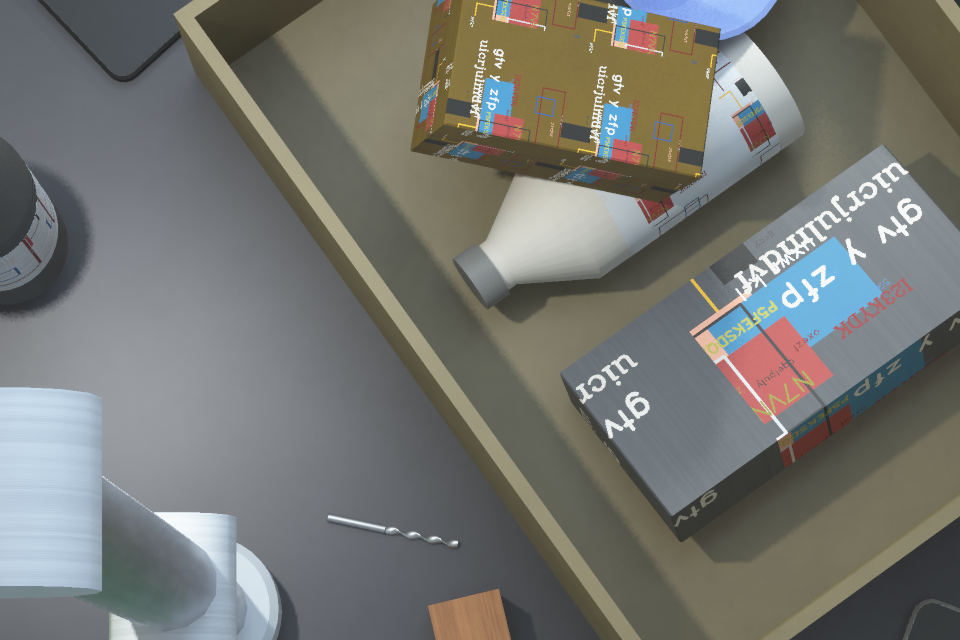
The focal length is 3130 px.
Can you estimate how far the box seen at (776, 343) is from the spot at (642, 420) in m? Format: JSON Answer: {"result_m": 0.07}
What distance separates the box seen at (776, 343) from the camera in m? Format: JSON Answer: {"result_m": 1.50}
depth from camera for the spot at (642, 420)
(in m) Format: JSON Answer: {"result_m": 1.49}
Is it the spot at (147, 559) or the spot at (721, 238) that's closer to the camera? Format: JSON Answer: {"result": "spot at (147, 559)"}
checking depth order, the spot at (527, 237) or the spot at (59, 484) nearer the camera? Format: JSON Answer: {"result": "spot at (59, 484)"}
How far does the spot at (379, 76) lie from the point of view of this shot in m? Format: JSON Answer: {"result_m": 1.57}
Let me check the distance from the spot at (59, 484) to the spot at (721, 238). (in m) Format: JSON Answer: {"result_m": 0.69}
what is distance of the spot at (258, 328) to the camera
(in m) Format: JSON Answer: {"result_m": 1.55}
